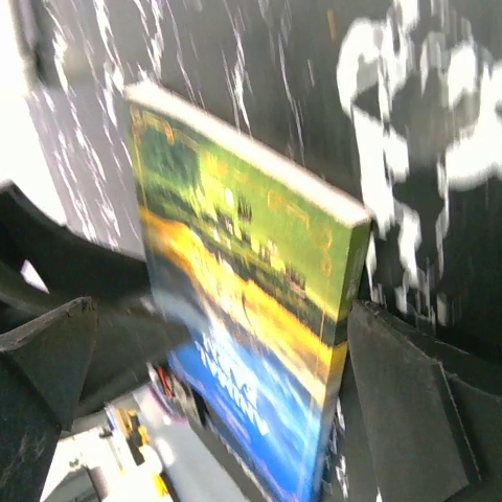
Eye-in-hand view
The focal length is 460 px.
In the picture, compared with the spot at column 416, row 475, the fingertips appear higher.
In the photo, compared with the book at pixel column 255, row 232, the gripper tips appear lower.
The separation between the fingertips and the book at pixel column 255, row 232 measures 1.5 in.
